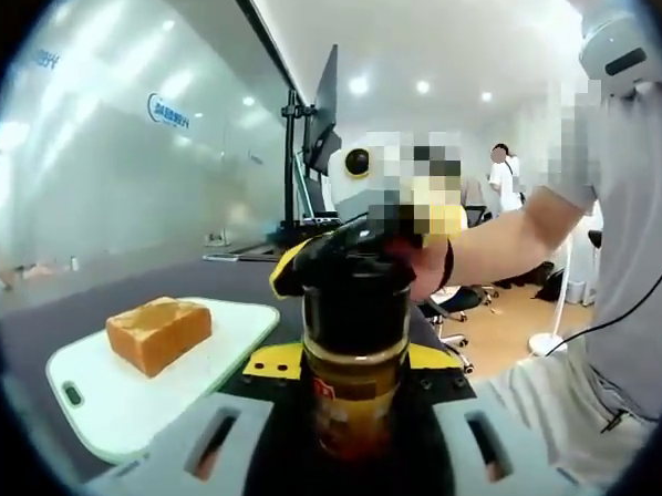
<question>From the camera, how far is the stand at (318, 122)?</question>
<answer>roughly 83.1 centimetres</answer>
<question>In this picture, how far from the camera is the pepper bottle at (358, 371)?</question>
<answer>roughly 7.1 centimetres</answer>
<question>Which one is farther, camera-wise: the black cap at (358, 293) or the spot at (172, 283)?</question>
<answer>the spot at (172, 283)</answer>
